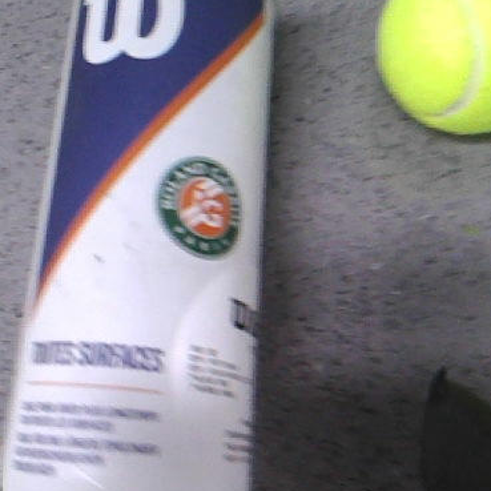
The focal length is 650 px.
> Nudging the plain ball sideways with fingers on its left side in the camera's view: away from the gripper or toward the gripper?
away from the gripper
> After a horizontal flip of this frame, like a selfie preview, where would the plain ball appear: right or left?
left
